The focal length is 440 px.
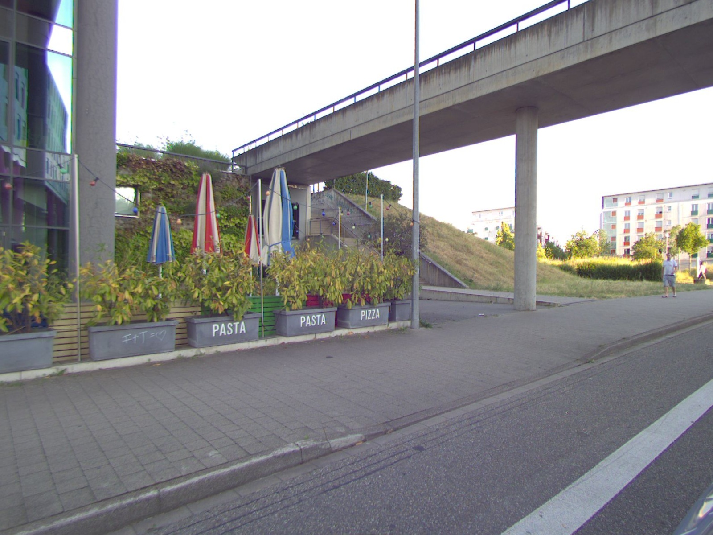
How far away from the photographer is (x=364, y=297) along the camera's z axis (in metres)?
8.20

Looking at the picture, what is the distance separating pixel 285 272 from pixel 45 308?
3142mm

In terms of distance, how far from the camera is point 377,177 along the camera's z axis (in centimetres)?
2989

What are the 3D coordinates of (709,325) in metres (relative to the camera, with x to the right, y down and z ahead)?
(8.12, 1.29, 9.89)

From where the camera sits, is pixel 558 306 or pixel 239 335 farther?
pixel 558 306

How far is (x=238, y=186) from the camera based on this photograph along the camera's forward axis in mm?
21450

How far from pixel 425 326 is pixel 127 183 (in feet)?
48.7

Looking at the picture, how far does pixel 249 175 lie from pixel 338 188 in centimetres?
709

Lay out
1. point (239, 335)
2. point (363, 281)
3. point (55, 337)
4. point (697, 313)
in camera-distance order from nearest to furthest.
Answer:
point (55, 337) < point (239, 335) < point (363, 281) < point (697, 313)

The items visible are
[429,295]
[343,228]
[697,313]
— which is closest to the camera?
[697,313]

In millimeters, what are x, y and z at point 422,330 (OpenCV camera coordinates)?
(1271, 1160, 8436)

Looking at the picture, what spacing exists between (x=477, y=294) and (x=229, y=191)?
12.5 metres

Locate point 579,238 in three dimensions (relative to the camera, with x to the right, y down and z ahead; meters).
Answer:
(36.10, -4.47, 69.96)

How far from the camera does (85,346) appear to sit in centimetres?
593

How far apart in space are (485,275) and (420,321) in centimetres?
1452

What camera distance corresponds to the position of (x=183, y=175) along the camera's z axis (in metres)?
19.8

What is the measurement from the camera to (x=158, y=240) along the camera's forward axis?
51.6 feet

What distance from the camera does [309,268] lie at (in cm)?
772

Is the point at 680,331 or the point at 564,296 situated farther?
the point at 564,296

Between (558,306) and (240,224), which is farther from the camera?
(240,224)

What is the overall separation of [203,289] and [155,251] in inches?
405

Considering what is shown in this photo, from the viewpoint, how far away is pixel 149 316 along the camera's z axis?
6.10 m

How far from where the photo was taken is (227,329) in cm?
669
